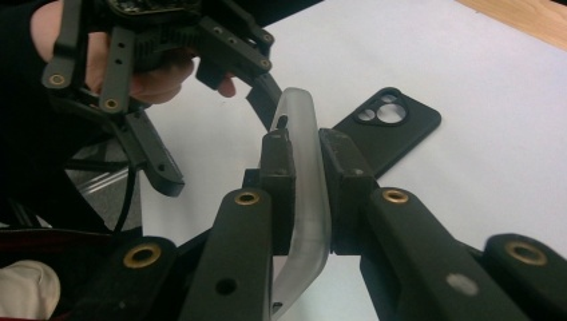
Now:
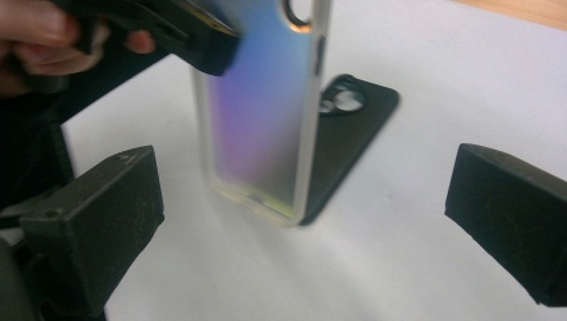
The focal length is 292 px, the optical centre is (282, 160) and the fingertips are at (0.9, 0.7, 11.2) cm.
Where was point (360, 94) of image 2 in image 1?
[402, 108]
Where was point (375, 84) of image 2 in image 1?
[418, 102]
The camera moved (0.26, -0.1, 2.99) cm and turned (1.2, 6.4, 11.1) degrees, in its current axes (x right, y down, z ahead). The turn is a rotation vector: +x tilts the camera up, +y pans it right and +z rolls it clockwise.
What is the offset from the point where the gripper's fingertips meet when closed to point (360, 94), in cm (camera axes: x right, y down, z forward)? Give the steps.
Same point in image 1: (402, 108)
Lens distortion: small
Without the rotation = (402, 108) rotated by (-1.2, -6.4, -11.1) degrees = (354, 98)
Parallax in x = 354 − 360 = -6 px, too small to triangulate
Depth ≈ 29.7 cm
Right of the camera = (x − centre x) × depth / focal length = (360 − 282) × 29.7 / 292 = 7.9 cm
Down from the camera = (y − centre y) × depth / focal length = (94 − 160) × 29.7 / 292 = -6.7 cm
Offset = (right, down, depth) − fingertips = (7.9, -6.7, 29.7) − (0.9, 0.7, 11.2) = (7.0, -7.4, 18.5) cm
Between the fingers? no
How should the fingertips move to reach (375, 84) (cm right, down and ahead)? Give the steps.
Same point in image 1: (418, 102)
Lens distortion: small
Without the rotation = (418, 102) rotated by (-1.2, -6.4, -11.1) degrees = (368, 90)
Parallax in x = 368 − 375 = -7 px, too small to triangulate
Depth ≈ 29.7 cm
Right of the camera = (x − centre x) × depth / focal length = (375 − 282) × 29.7 / 292 = 9.5 cm
Down from the camera = (y − centre y) × depth / focal length = (84 − 160) × 29.7 / 292 = -7.7 cm
Offset = (right, down, depth) − fingertips = (9.5, -7.7, 29.7) − (0.9, 0.7, 11.2) = (8.6, -8.4, 18.5) cm
Between the fingers? no
